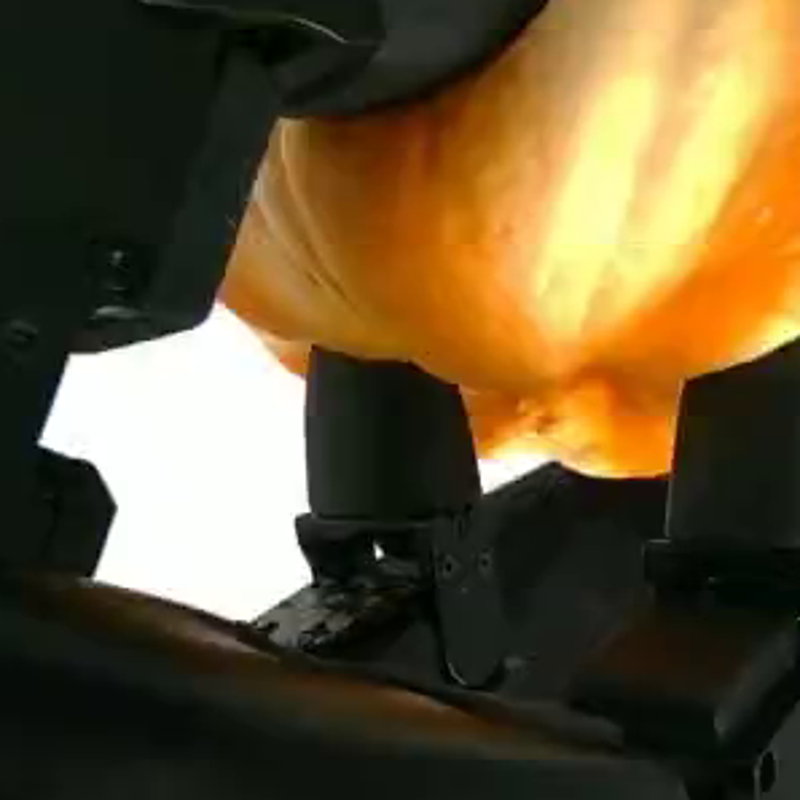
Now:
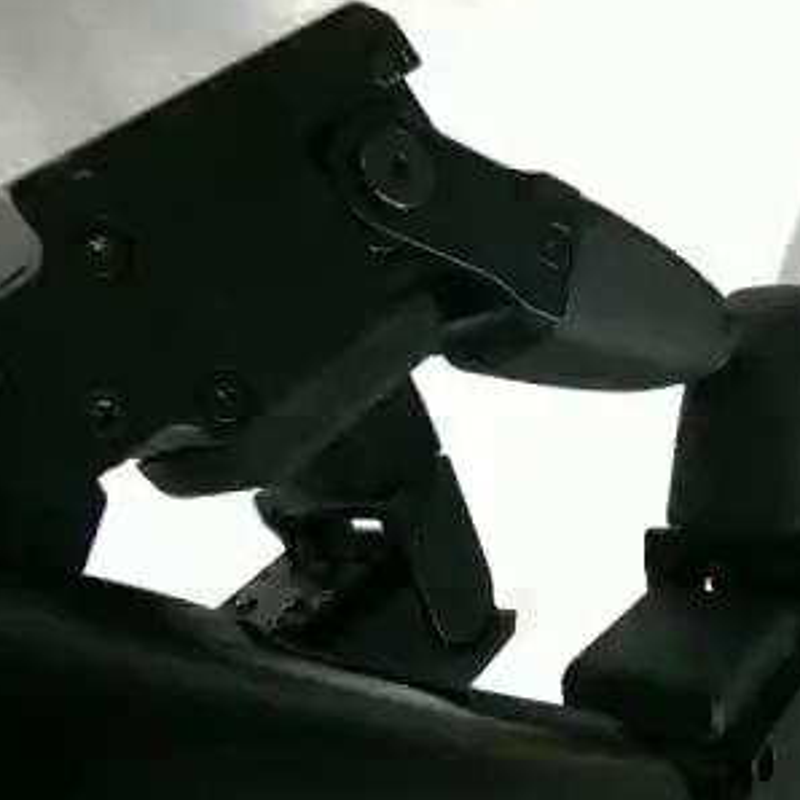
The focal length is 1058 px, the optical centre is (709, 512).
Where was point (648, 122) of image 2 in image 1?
out of view
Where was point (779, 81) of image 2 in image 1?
out of view
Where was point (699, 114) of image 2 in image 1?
out of view
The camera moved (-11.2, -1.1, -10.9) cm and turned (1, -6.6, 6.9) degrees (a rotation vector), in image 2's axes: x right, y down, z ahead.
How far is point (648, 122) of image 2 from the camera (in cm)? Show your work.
Match in image 1: out of view, so can't triangulate
Estimated depth: about 22.3 cm
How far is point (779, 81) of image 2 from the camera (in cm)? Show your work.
Match in image 1: out of view, so can't triangulate
Estimated depth: about 23.9 cm
